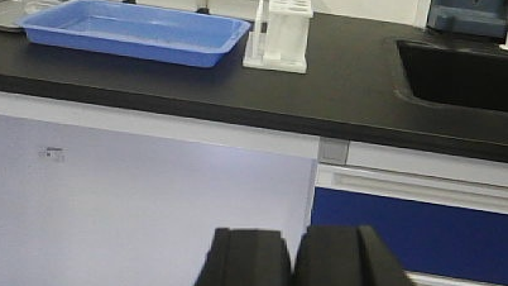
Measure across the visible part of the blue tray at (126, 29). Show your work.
True size ≈ 33.1 cm
Endpoints: (26, 15), (234, 45)
Size in pixels = √((234 - 26)² + (45 - 15)²) = 210 px
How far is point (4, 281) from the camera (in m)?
1.365
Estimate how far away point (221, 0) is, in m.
1.293
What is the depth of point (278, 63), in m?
0.972
